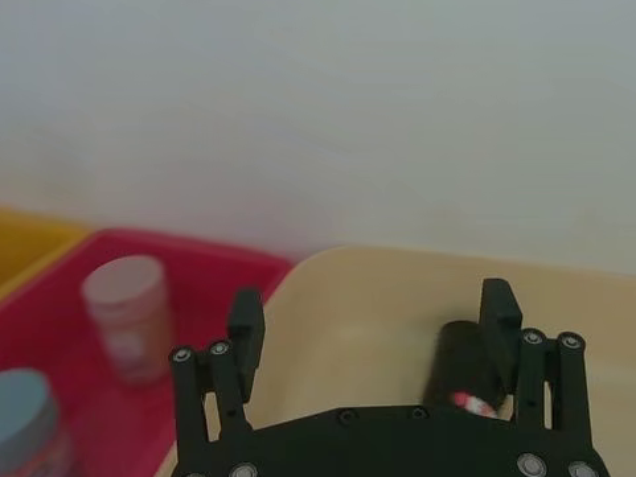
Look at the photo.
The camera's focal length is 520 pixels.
Q1. Estimate the actual length of the pink jar at pixel (124, 292). Measure in cm. Number only.
A1. 8.7

Q2. Give me the depth of the pink jar at pixel (124, 292). Measure in cm. Number only.
A2. 33.4

